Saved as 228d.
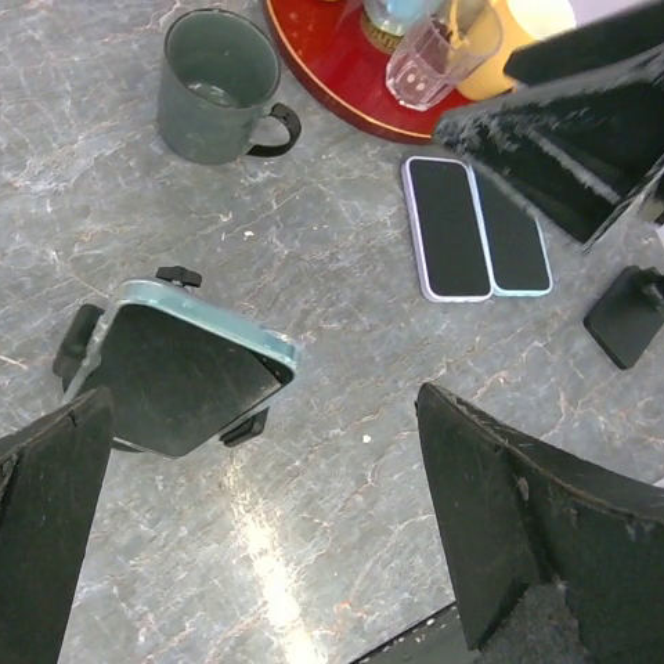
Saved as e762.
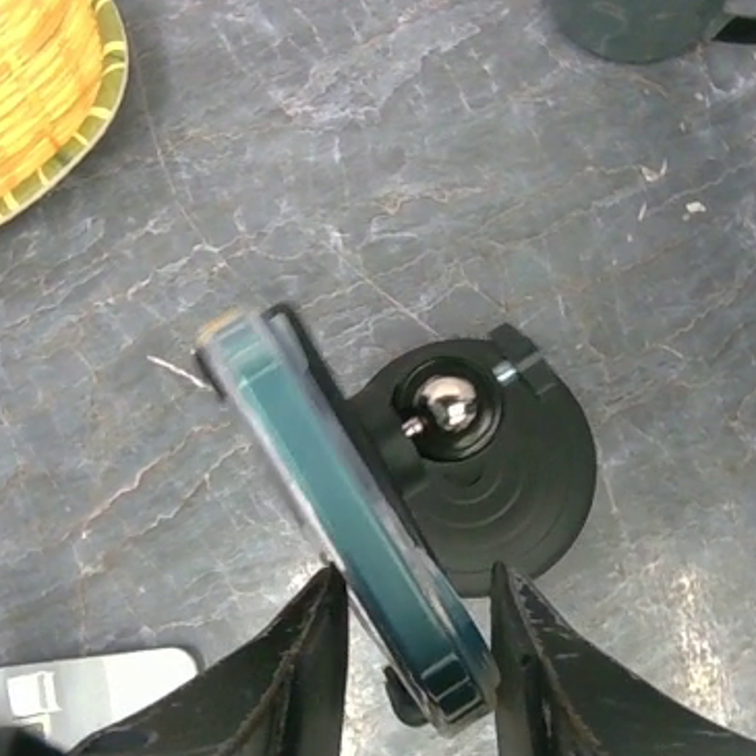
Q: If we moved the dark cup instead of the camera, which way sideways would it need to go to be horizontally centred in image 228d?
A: right
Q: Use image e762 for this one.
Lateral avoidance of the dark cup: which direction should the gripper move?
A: left
